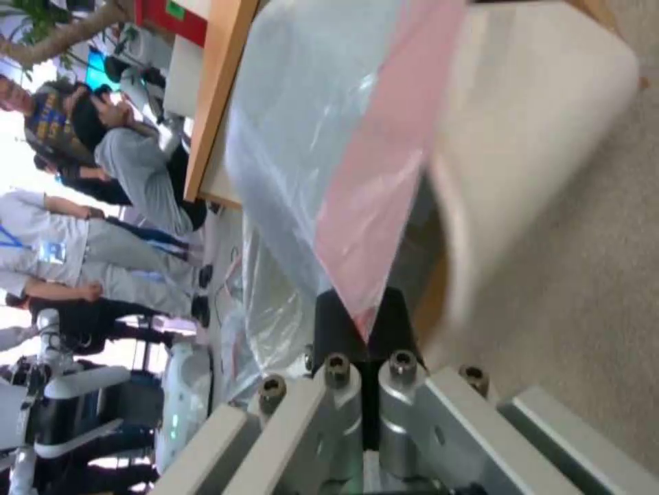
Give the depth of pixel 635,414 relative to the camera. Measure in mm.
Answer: 360
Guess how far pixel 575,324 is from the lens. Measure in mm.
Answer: 422
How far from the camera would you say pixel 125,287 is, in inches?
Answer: 83.8
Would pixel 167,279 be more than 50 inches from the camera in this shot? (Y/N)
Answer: Y.
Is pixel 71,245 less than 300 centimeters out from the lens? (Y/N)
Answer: Y.
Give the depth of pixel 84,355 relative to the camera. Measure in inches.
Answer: 77.3
